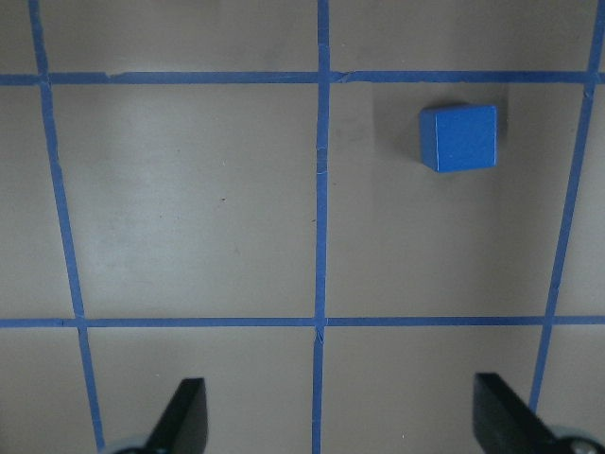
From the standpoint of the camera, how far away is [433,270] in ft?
1.435

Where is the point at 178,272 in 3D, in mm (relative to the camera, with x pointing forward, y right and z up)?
(435, -125, -45)

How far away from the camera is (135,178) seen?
1.339ft

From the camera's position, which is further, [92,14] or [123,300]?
[123,300]

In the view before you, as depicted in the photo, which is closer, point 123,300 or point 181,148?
point 181,148

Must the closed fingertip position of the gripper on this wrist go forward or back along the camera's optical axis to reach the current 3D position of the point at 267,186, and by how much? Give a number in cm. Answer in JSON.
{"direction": "forward", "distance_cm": 25.2}

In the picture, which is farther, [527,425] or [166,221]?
[166,221]

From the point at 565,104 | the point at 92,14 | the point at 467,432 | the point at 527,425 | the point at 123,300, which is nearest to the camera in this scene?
the point at 527,425

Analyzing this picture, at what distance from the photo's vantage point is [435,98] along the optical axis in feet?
1.281

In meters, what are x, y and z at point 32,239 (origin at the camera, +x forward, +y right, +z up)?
(0.424, -0.263, -0.012)

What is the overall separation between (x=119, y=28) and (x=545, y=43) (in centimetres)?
36.6

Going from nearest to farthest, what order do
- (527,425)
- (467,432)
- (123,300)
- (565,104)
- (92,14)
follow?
(527,425) → (92,14) → (565,104) → (123,300) → (467,432)

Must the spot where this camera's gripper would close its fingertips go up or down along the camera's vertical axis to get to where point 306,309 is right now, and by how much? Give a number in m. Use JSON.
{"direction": "down", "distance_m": 0.027}

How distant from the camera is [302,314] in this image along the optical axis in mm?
449

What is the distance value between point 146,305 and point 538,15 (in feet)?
1.471

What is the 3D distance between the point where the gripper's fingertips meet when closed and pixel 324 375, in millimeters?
326

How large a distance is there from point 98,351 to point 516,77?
1.591 feet

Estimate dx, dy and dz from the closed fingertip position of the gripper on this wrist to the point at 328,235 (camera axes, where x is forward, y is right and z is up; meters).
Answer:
(0.266, 0.011, 0.049)

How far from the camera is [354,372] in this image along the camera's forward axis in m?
0.469

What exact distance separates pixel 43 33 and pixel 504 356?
0.537 meters

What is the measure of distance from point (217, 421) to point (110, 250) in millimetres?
221

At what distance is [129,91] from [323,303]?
0.882ft

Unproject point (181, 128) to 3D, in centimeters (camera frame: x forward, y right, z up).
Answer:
(39.6, -11.0, 8.9)

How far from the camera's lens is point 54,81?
1.258 ft

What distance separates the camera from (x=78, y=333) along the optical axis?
1.487ft

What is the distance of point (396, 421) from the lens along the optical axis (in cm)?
48.8

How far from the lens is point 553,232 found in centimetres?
42.7
